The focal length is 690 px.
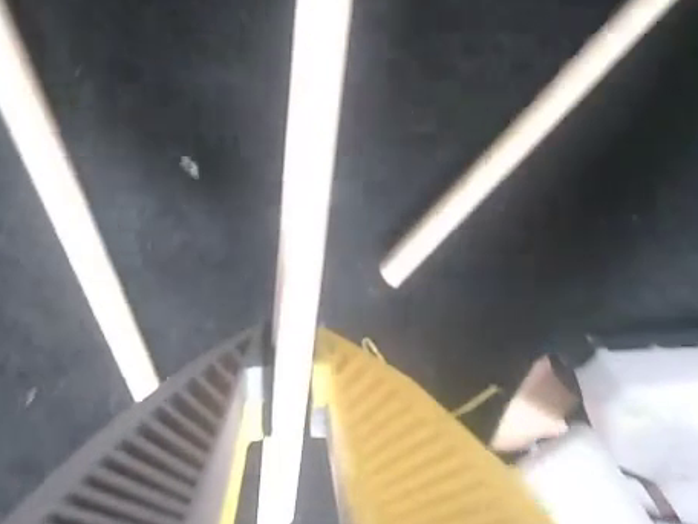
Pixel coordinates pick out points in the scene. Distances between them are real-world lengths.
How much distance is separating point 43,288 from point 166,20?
62 millimetres

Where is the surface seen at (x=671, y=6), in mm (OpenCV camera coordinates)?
(60, -47, 129)

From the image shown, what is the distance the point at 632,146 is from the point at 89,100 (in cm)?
10.8

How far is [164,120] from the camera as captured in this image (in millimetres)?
125

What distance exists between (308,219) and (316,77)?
23 mm

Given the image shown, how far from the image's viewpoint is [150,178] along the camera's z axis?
131mm

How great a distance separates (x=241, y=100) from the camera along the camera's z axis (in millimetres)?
125

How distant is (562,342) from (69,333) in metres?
0.117

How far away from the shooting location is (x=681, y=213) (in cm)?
15.9

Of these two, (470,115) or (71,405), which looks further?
(71,405)

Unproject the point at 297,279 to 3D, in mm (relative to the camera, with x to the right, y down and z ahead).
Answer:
(-9, 3, 118)

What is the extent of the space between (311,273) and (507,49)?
0.182ft

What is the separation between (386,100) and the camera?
13.0 cm

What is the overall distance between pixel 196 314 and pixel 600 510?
0.106m

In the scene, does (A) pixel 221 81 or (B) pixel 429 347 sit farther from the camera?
(B) pixel 429 347

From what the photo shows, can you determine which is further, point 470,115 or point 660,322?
point 660,322

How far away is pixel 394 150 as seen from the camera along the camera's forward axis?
13.7 cm

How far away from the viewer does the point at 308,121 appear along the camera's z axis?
0.105 m

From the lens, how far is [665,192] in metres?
0.155

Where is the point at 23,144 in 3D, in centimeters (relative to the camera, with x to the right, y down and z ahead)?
(-5.7, -2.1, 12.3)

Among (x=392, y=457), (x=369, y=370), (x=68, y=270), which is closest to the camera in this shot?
(x=392, y=457)

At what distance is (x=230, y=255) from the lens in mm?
145

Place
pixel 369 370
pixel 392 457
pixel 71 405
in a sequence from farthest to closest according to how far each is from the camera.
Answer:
pixel 71 405 → pixel 369 370 → pixel 392 457
